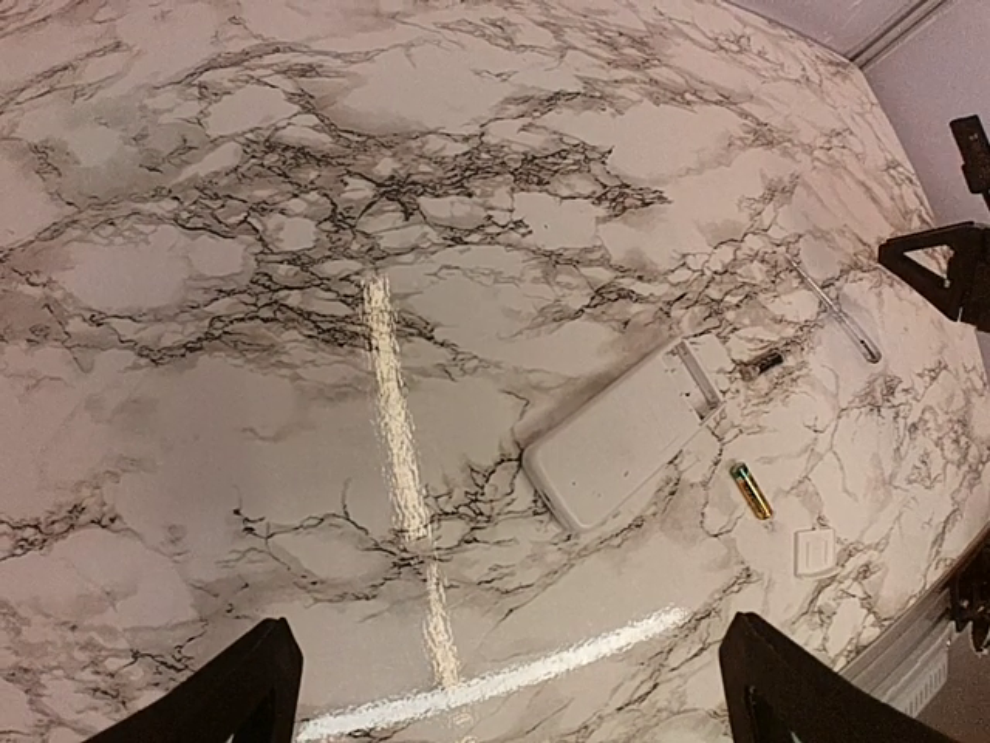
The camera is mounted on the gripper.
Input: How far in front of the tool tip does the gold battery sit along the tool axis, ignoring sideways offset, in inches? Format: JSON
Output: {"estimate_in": 7.7}
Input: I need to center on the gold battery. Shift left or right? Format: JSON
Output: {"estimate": "right"}
